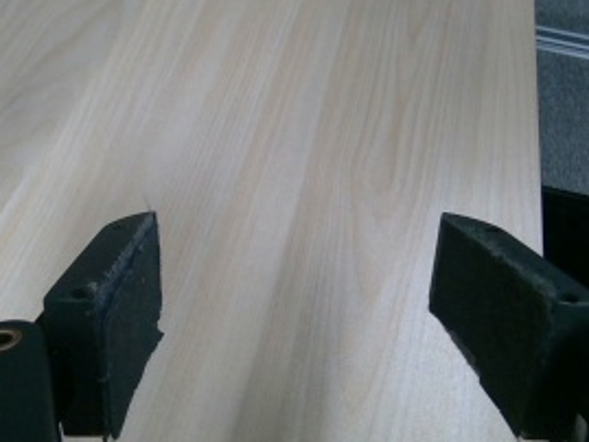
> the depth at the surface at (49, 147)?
The surface at (49, 147) sits 0.215 meters from the camera.
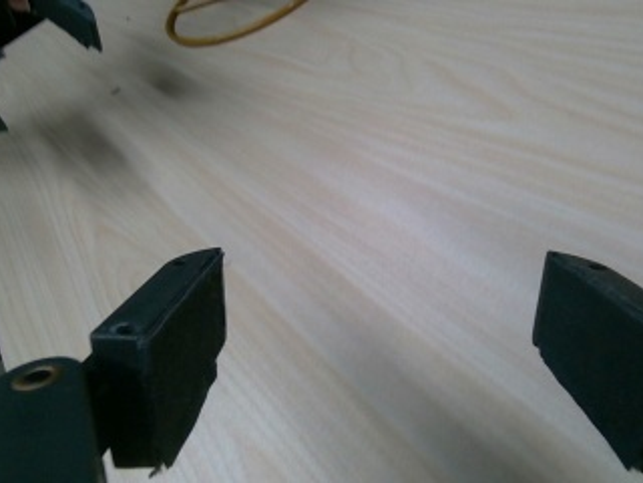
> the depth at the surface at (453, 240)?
The surface at (453, 240) sits 0.164 meters from the camera.
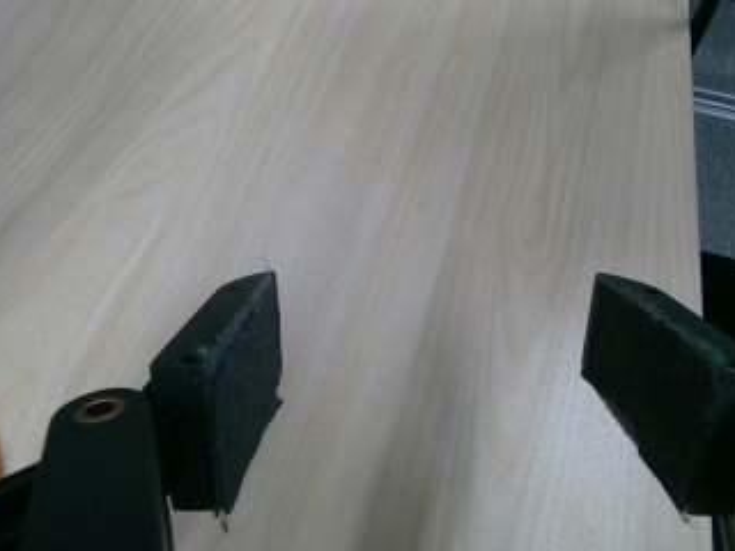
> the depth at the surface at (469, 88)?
The surface at (469, 88) sits 0.259 meters from the camera.
